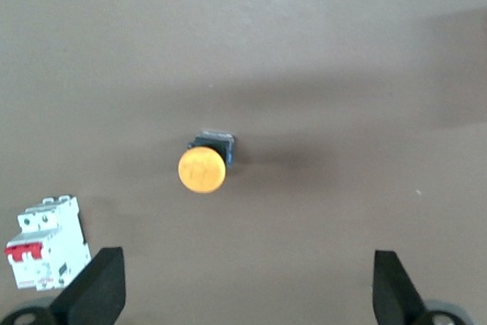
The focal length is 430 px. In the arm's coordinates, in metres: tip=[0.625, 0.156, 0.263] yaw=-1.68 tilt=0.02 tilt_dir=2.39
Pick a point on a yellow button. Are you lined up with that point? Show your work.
Yellow button: pixel (202, 170)
Where the gripper would land: (271, 132)
Offset right in the image ≈ -0.055 m
Offset up in the image ≈ -0.017 m
Image right, in the arm's axes = (cos(yaw), sin(yaw)) = (cos(-1.68), sin(-1.68)) = (-0.109, -0.994)
Image up, in the arm's axes = (-sin(yaw), cos(yaw)) = (0.994, -0.109)
Move = offset right · image right + offset up · image up = -0.055 · (-0.109, -0.994) + (-0.017) · (0.994, -0.109) = (-0.011, 0.057) m
Target = tip + move = (0.625, 0.156) + (-0.011, 0.057) = (0.614, 0.213) m
Distance to move = √((-0.011)² + 0.057²) = 0.058 m
Lined up (within 0.02 m)? 0.058 ≥ 0.02, so no
